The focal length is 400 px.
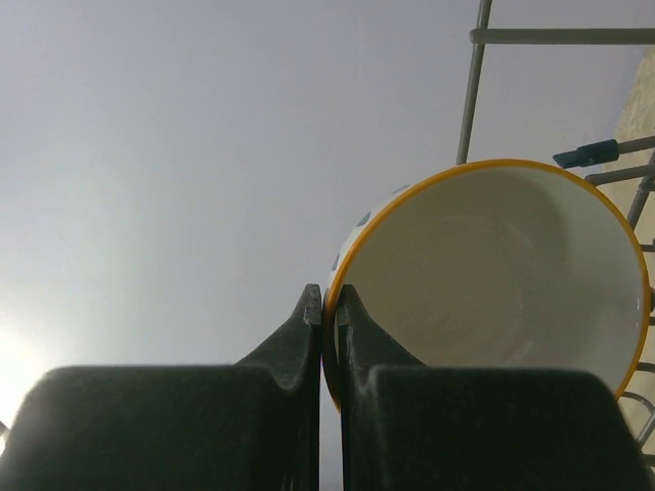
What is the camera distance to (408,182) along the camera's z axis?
447mm

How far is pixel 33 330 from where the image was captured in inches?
30.46

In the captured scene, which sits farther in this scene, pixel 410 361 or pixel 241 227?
pixel 241 227

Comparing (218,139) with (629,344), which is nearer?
(629,344)

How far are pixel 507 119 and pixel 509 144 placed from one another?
27mm

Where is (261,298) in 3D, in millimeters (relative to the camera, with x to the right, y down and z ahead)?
(-110, 71, 605)

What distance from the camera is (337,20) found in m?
0.363

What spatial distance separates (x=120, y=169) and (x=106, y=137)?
41 mm

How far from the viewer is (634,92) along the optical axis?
336 mm

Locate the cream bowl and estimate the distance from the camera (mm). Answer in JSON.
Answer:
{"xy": [501, 276], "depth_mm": 166}

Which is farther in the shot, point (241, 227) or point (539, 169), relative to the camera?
point (241, 227)

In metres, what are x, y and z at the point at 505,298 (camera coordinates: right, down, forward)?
(0.072, 0.020, 0.169)

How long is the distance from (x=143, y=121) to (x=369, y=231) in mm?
430

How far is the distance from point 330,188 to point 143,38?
0.249 m

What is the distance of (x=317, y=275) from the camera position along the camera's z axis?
0.559 metres

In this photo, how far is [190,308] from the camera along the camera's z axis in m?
0.644

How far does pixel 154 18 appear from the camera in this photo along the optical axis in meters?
0.396

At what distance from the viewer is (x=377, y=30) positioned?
0.361 meters
